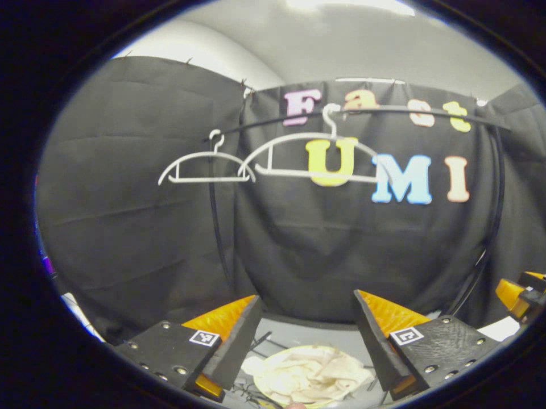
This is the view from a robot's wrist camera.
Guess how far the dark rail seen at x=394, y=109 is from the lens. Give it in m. Roughly 0.270 metres from the viewpoint.
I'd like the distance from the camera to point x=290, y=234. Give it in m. It's roughly 1.081 metres from the lens.
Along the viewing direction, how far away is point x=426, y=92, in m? About 0.551 metres from the camera.
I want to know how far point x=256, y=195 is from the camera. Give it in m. Its depth is about 1.165 metres.
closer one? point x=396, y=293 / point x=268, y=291 Point x=396, y=293 is nearer the lens.
